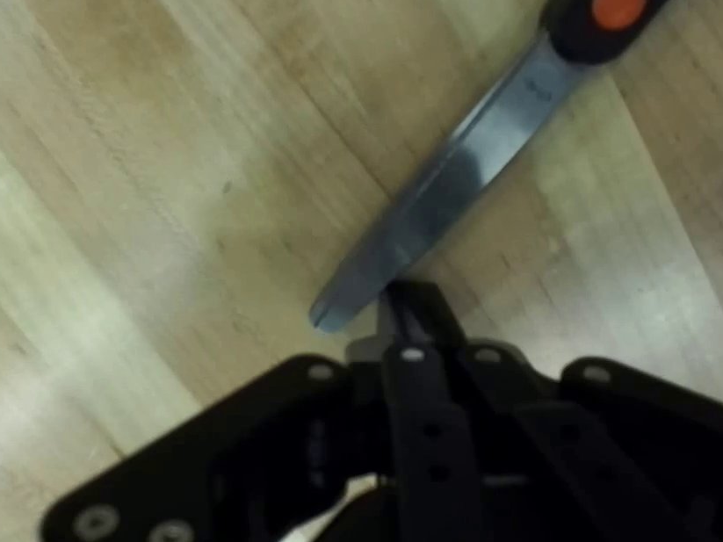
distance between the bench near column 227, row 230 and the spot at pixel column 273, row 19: 2.0 inches
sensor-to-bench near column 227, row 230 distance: 6.3 inches
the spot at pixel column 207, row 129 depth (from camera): 6.0 inches
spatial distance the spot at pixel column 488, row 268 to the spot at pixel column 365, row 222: 1.4 inches
